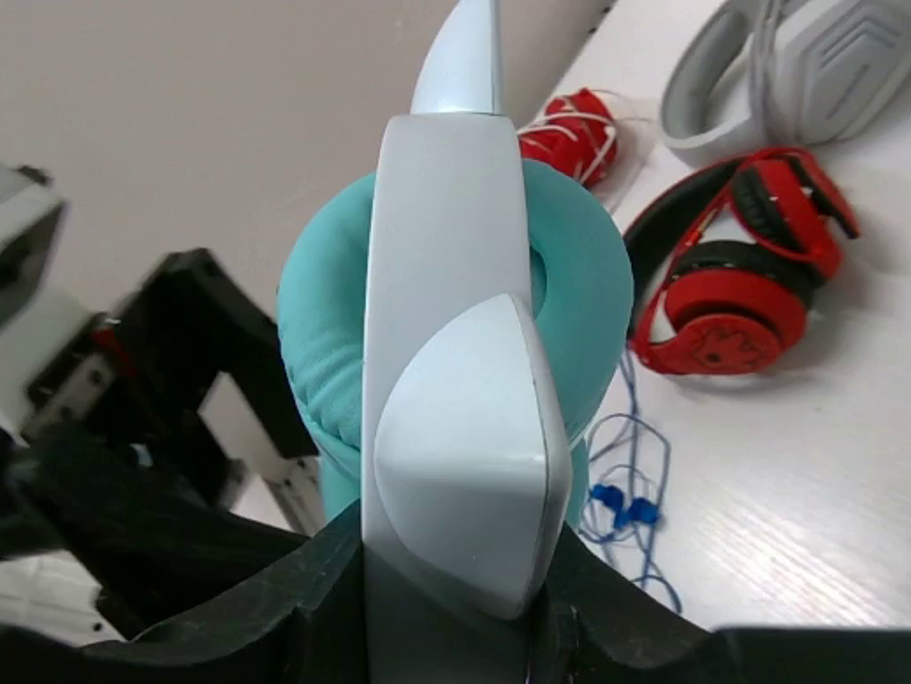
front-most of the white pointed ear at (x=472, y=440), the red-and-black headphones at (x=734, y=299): The white pointed ear.
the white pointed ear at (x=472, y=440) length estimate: 1.9 inches.
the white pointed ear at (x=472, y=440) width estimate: 1.1 inches.
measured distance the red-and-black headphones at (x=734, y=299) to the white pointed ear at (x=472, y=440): 13.5 inches.
